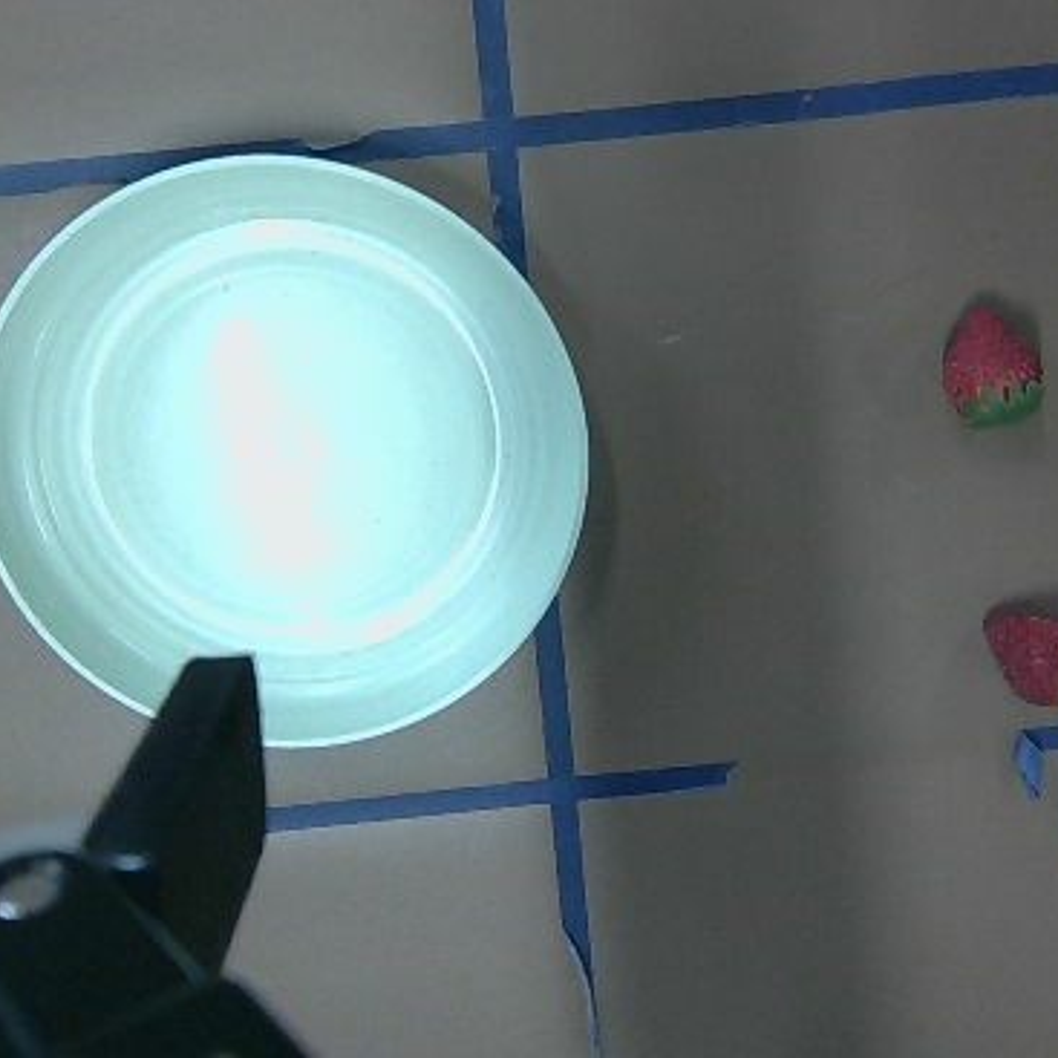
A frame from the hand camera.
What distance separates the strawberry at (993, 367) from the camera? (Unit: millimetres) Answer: 438
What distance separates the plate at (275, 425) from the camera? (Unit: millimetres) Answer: 451
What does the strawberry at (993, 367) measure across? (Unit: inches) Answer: 1.4
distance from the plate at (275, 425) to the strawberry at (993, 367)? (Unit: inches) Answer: 9.3
